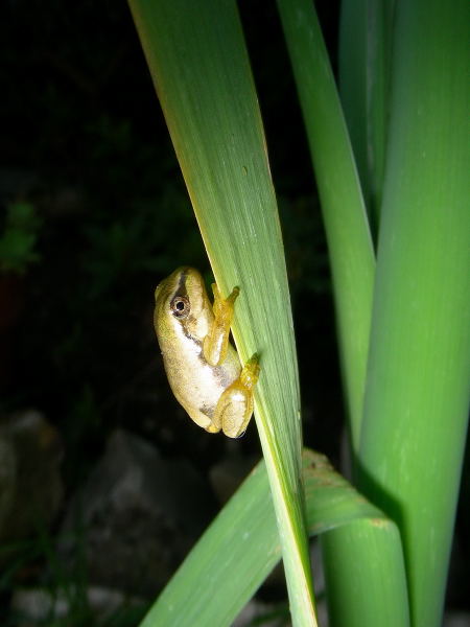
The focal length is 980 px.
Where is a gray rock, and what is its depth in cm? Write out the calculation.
Position in the image: (134, 517)
Edges: (100, 584), (163, 461)
Apparent size = √((163 − 100)² + (584 − 461)²) = 138 px
True size ≈ 11.0 cm
Distance from the camera = focal length × true size ÷ apparent size = 980 × 11.0 ÷ 138 = 78.1 cm
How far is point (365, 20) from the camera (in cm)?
36.4
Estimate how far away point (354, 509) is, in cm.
32.2
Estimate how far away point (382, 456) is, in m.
0.33
